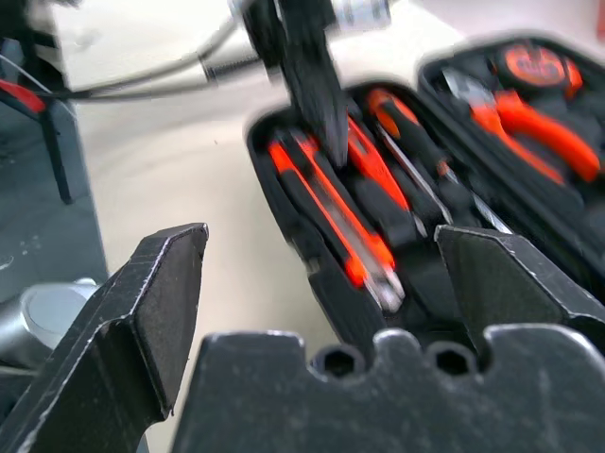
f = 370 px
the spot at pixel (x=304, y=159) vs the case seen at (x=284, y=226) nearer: the case seen at (x=284, y=226)
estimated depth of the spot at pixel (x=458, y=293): 95 millimetres
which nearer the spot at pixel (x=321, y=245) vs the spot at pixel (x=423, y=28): the spot at pixel (x=321, y=245)
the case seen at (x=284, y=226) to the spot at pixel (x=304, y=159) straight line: 59 millimetres
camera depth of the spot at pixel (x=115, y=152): 307 millimetres
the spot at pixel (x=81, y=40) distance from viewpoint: 420 millimetres
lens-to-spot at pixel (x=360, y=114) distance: 288 millimetres
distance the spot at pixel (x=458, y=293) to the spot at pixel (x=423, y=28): 394 millimetres
